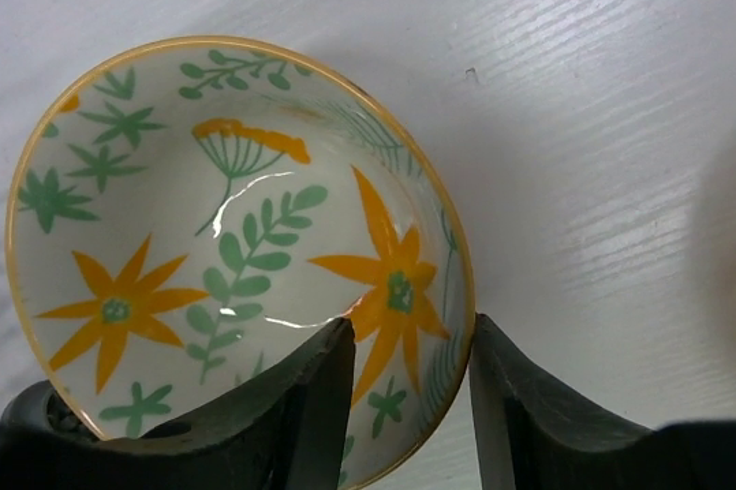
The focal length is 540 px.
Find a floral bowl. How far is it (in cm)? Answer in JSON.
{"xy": [216, 199], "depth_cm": 16.9}
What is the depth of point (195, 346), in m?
0.17
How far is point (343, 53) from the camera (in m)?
0.16
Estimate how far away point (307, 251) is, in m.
0.17
